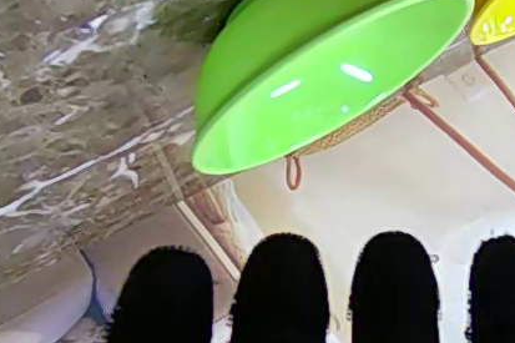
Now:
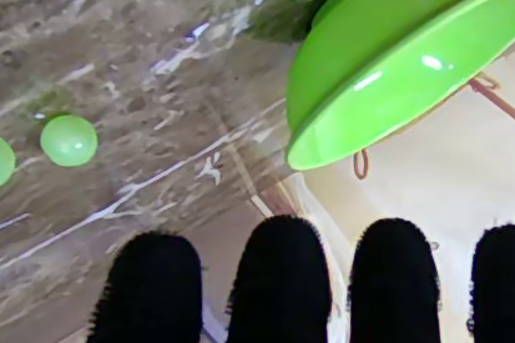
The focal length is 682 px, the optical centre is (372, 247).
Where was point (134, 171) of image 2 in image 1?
[36, 167]
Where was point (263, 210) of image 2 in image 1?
[190, 216]
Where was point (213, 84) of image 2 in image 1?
[119, 80]
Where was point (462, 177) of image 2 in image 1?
[393, 193]
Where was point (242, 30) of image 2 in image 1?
[147, 25]
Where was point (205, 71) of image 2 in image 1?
[107, 66]
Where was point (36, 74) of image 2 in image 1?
out of view
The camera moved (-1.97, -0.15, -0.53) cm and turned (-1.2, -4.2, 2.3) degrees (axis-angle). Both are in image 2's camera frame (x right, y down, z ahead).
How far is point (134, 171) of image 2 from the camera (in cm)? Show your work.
Same point in image 1: (36, 167)
Lens distortion: small
With the camera's turn undone = (36, 167) rotated by (1.2, 4.2, -2.3) degrees = (92, 167)
Disparity in x = 92 − 134 = -42 px
Pixels from centre = 92 − 372 = -280 px
Depth = (focal length × move right − pixels from centre × move ahead) ÷ disparity = (682 × (-1.97) − (-280) × (-0.53)) ÷ (-42) = (-1343.54 − 148.4) ÷ (-42) = -1491.94 ÷ (-42) = 35.5 cm
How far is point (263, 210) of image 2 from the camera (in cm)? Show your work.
Same point in image 1: (190, 216)
Lens distortion: small
With the camera's turn undone = (190, 216) rotated by (1.2, 4.2, -2.3) degrees = (241, 209)
Disparity in x = 241 − 263 = -22 px
Pixels from centre = 241 − 372 = -131 px
Depth = (focal length × move right − pixels from centre × move ahead) ÷ disparity = (682 × (-1.97) − (-131) × (-0.53)) ÷ (-22) = (-1343.54 − 69.43) ÷ (-22) = -1412.97 ÷ (-22) = 64.2 cm
